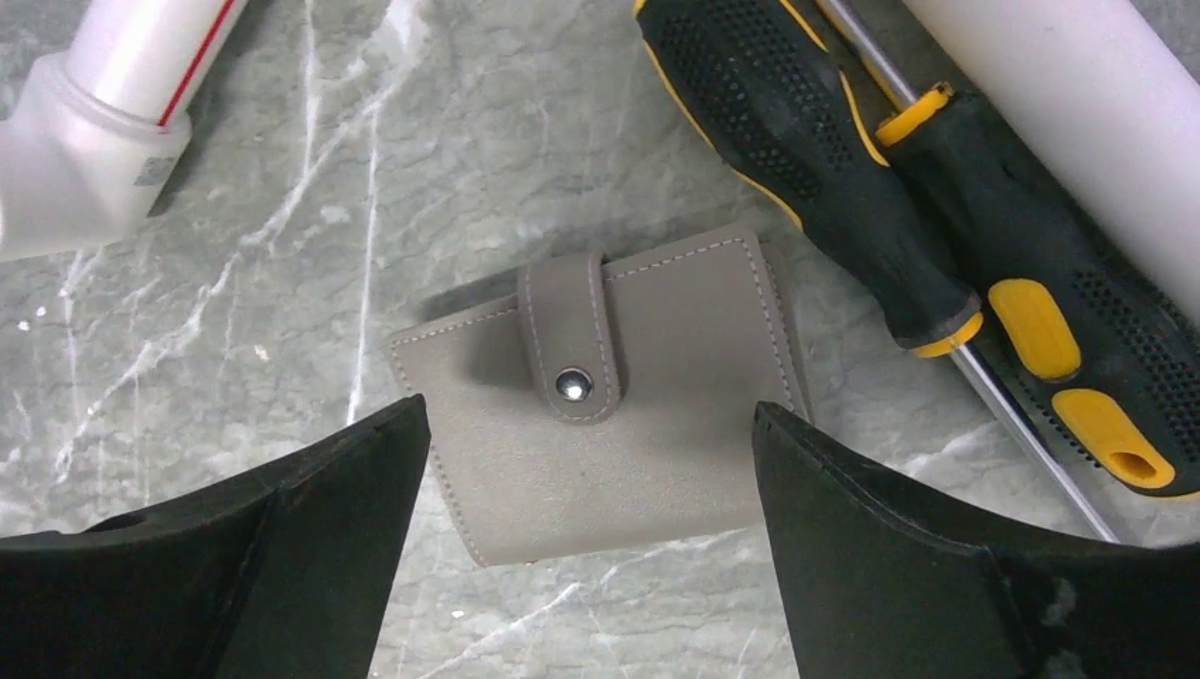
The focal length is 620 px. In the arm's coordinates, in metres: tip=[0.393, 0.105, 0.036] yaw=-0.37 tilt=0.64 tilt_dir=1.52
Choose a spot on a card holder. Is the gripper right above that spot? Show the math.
Card holder: pixel (623, 425)
Where the gripper would land: (596, 400)
Error right in the image ≈ 0.005 m
Error up in the image ≈ -0.009 m
Image right, in the arm's axes = (cos(yaw), sin(yaw)) = (cos(-0.37), sin(-0.37)) = (0.932, -0.362)
Image up, in the arm's axes = (-sin(yaw), cos(yaw)) = (0.362, 0.932)
Move = error right × image right + error up × image up = 0.005 × (0.932, -0.362) + (-0.009) × (0.362, 0.932) = (0.001, -0.010) m
New position = tip + move = (0.393, 0.105) + (0.001, -0.010) = (0.394, 0.095) m
Distance to move = √(0.001² + (-0.010)²) = 0.010 m
Lined up (within 0.02 m)? 0.010 < 0.02, so yes
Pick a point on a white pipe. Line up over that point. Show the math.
White pipe: pixel (1076, 85)
Where the gripper would land: (596, 400)
Error right in the image ≈ 0.093 m
Error up in the image ≈ 0.073 m
Image right, in the arm's axes = (cos(yaw), sin(yaw)) = (cos(-0.37), sin(-0.37)) = (0.932, -0.362)
Image up, in the arm's axes = (-sin(yaw), cos(yaw)) = (0.362, 0.932)
Move = error right × image right + error up × image up = 0.093 × (0.932, -0.362) + 0.073 × (0.362, 0.932) = (0.113, 0.034) m
New position = tip + move = (0.393, 0.105) + (0.113, 0.034) = (0.506, 0.139) m
Distance to move = √(0.113² + 0.034²) = 0.118 m
Lined up before the move (within 0.02 m)? 0.118 ≥ 0.02, so no
